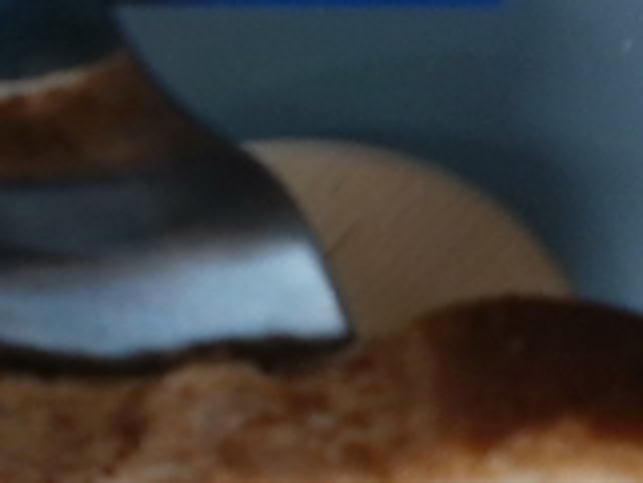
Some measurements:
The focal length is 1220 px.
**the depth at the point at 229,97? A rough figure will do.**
Approximately 167 millimetres.

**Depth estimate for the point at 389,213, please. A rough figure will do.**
159 millimetres.

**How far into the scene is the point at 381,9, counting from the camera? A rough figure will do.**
It's about 169 millimetres away.

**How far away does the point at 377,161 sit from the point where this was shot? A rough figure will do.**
The point at 377,161 sits about 158 millimetres away.

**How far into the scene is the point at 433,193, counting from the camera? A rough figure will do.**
The point at 433,193 sits about 161 millimetres away.

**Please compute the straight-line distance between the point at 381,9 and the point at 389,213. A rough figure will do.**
approx 30 millimetres

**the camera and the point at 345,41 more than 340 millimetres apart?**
No.

